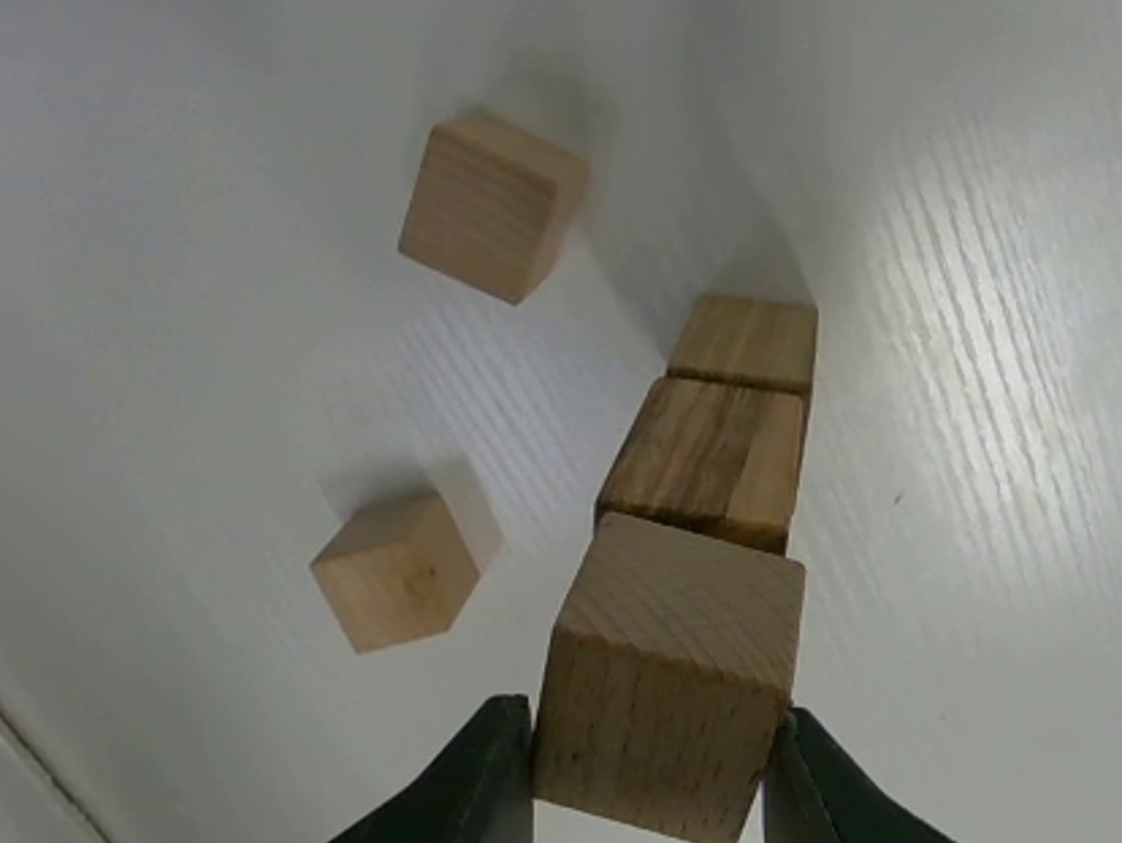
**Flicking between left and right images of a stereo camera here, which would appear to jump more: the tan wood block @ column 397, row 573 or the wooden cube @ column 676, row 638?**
The wooden cube

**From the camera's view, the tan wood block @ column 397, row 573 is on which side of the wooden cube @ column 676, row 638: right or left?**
Left

